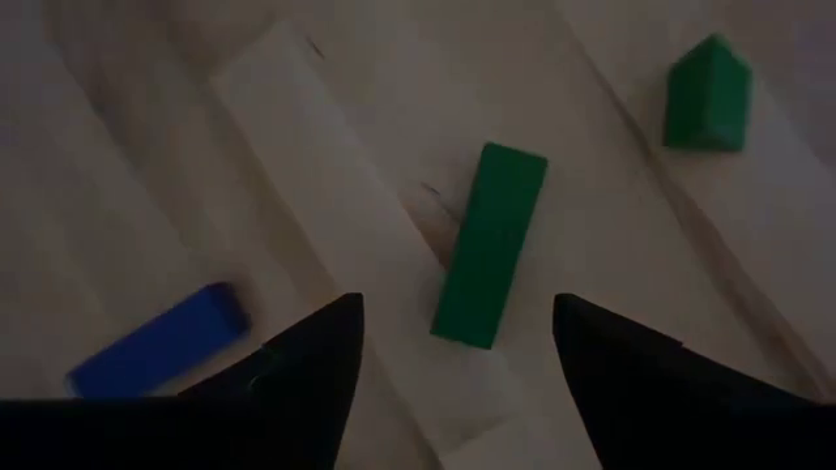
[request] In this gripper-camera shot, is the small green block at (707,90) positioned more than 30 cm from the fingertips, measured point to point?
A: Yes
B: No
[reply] B
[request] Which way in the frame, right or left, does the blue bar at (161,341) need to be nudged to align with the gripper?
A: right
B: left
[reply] A
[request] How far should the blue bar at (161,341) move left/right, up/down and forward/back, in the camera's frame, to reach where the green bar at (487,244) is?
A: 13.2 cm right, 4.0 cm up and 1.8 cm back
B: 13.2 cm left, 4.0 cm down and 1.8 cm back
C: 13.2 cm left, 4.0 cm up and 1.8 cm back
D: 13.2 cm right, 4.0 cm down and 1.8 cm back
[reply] A
